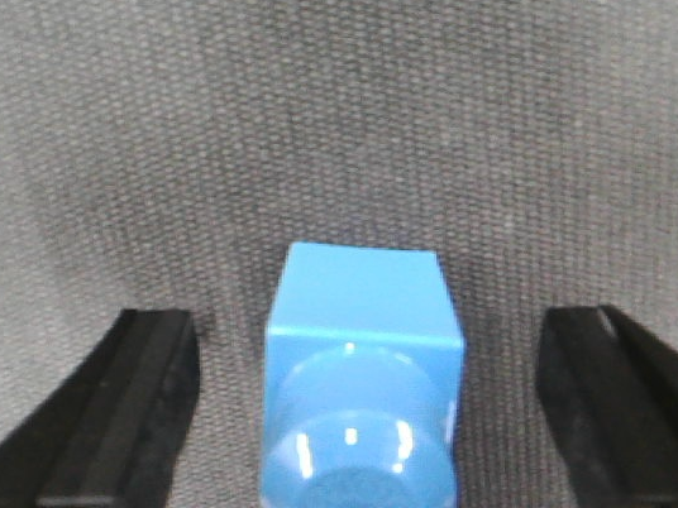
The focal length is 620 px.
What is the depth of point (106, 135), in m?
0.127
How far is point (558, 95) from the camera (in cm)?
12.2
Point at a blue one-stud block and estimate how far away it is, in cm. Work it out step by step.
Position in the image: (359, 382)
Endpoints: (263, 374), (460, 381)
Apparent size = sqrt((460 - 263)**2 + (381 - 374)**2) = 197 px
Physical size ~ 3.1 cm
Distance from the camera = focal length * physical size / apparent size = 620 * 3.1 / 197 = 9.8 cm
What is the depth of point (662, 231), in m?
0.128
